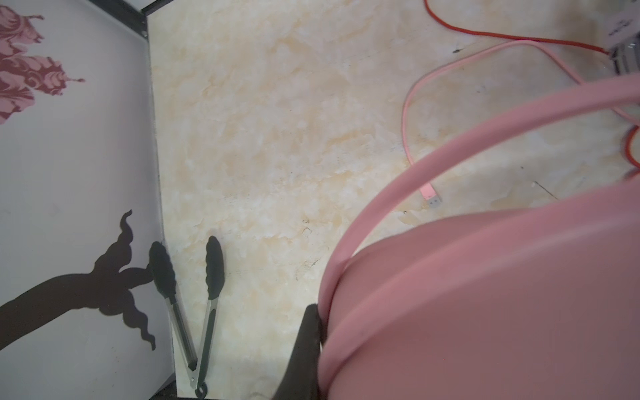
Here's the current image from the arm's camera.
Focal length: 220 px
Input: hey which is further back, the point at (444,75) or the point at (195,226)
Options: the point at (195,226) | the point at (444,75)
Output: the point at (195,226)
Input: depth from camera for the point at (209,212)
Options: 39.5 cm | 21.1 cm
Output: 39.5 cm
Input: Is the camera closer to the point at (473,110) than to the point at (136,222)?
Options: No | Yes
Output: Yes
Input: Distance of the point at (363,52) from camera < 19 cm?
Options: Yes | No
Output: No
